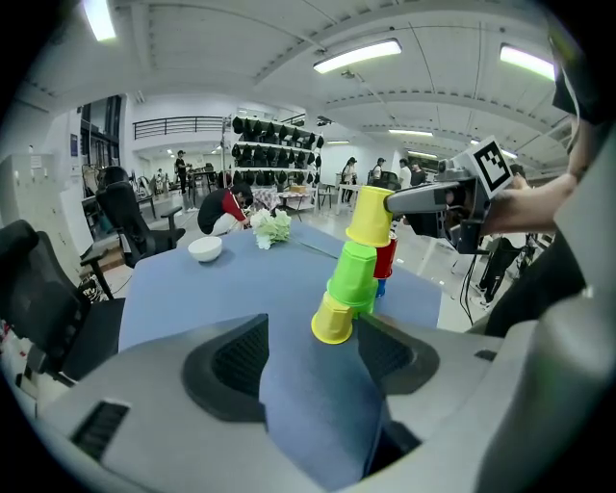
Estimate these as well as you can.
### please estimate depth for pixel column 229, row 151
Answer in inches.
roughly 73.9 inches

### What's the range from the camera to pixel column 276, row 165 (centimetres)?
roughly 251.6 centimetres

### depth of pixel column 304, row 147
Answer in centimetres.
roughly 276.0 centimetres

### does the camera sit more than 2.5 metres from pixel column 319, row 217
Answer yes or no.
yes

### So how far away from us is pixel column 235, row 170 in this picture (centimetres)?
roughly 198.5 centimetres

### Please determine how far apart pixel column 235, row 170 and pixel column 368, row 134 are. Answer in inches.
roughly 177.3 inches

